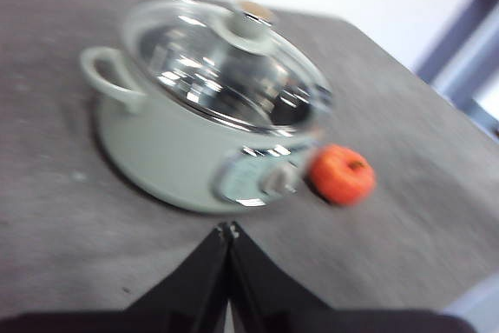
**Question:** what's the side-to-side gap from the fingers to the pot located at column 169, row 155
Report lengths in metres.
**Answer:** 0.053 to the left

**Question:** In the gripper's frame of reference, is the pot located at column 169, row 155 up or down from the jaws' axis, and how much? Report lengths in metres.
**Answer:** 0.055 down

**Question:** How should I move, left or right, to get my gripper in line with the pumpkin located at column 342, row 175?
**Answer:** right

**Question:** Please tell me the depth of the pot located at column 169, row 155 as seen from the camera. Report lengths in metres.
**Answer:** 0.361

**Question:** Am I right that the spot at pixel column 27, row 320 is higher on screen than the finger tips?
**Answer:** no

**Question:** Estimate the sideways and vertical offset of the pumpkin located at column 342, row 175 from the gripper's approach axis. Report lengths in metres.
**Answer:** 0.147 to the right, then 0.128 down

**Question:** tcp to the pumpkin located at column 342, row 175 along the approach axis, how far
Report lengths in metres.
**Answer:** 0.348

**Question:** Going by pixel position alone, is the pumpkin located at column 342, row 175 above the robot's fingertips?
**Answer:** yes

